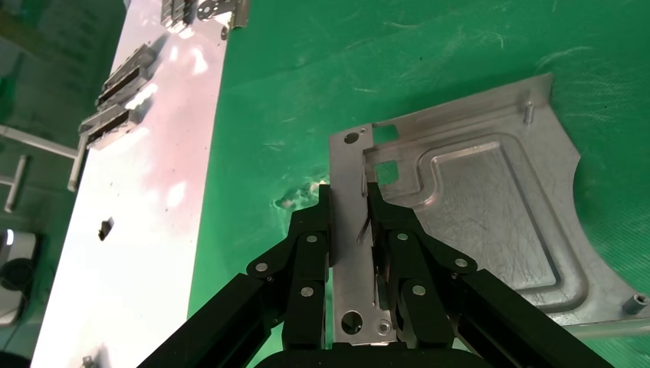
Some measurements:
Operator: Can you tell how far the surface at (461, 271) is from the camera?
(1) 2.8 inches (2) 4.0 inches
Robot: (2) 4.0 inches
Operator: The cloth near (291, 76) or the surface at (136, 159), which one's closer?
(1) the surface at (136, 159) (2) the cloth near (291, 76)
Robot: (2) the cloth near (291, 76)
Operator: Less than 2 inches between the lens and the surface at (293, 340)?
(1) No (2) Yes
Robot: (1) No
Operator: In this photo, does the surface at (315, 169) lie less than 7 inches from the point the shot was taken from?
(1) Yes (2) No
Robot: (2) No
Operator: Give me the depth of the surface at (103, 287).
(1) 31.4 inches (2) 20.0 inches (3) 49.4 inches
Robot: (2) 20.0 inches
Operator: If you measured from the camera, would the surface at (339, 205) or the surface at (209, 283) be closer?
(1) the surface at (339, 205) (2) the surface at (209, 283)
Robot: (1) the surface at (339, 205)
